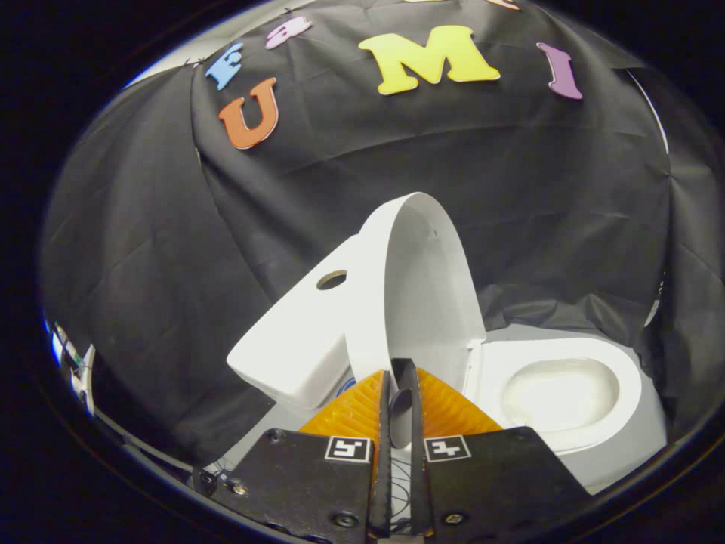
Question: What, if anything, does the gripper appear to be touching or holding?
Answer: The gripper's fingers appear to be at the edge of the raised white lid.

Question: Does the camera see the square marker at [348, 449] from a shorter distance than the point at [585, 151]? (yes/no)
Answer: Yes

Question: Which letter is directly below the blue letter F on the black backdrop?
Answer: The orange letter U is below the blue F.

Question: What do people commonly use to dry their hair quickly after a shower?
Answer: A hair dryer

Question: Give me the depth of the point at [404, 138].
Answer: 0.680 m

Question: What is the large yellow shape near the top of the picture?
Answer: It is a yellow letter M.

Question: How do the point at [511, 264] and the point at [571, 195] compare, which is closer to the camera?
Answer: The point at [571, 195]

